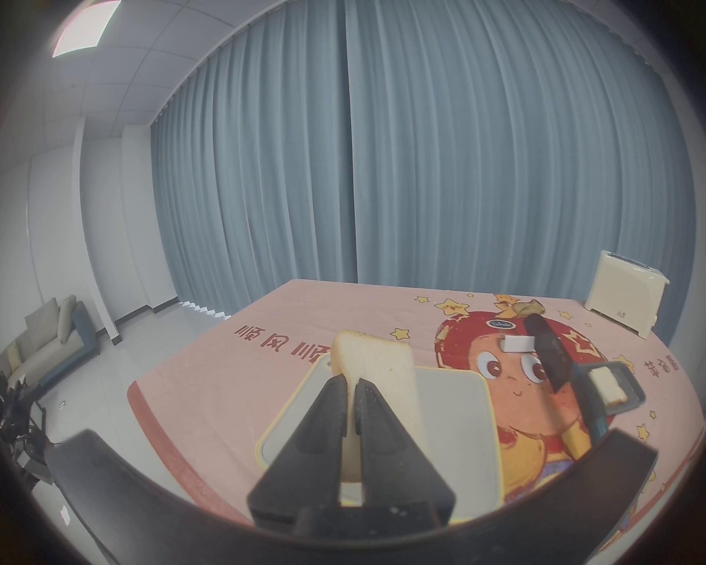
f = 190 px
Q: how far apart pixel (452, 340) and pixel (231, 244)
In mm, please. Return JSON.
A: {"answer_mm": 1734}
Q: How far away from the viewer does pixel (258, 293) sit? In mm, please. Return JSON.
A: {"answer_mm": 1551}
Q: Out of pixel (231, 244) and pixel (498, 434), which is closer in? Return JSON.
A: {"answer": "pixel (498, 434)"}
Q: Between pixel (245, 297) and pixel (452, 340), what's closest to the camera? Return JSON.
A: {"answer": "pixel (452, 340)"}
